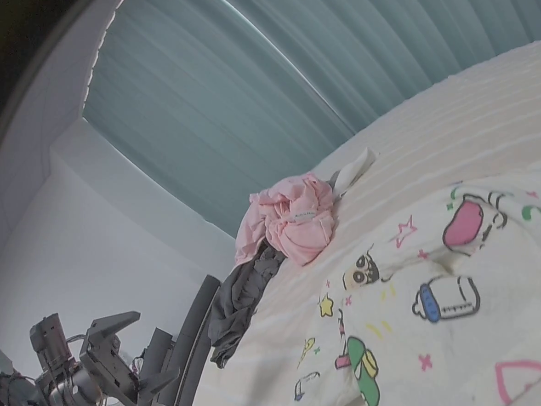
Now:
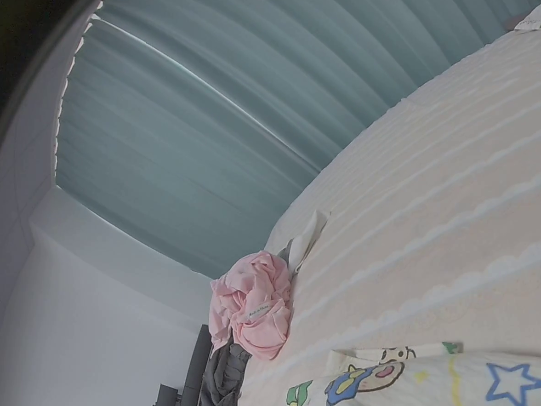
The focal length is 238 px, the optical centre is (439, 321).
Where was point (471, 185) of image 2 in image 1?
[535, 121]
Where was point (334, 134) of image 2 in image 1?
[373, 102]
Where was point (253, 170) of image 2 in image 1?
[288, 125]
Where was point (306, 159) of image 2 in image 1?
[344, 121]
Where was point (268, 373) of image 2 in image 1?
[299, 277]
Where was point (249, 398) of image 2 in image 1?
[270, 307]
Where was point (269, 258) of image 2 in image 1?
[316, 180]
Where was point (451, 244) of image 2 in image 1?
[522, 150]
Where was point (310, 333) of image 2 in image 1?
[364, 228]
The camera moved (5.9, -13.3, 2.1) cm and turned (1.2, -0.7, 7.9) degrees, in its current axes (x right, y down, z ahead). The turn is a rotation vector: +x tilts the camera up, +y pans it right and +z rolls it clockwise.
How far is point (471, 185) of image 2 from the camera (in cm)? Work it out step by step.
In image 1: (535, 121)
Lens distortion: too large to triangulate
Depth: about 23.1 cm
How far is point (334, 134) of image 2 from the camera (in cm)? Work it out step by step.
In image 1: (373, 102)
Lens distortion: too large to triangulate
Depth: about 105.4 cm
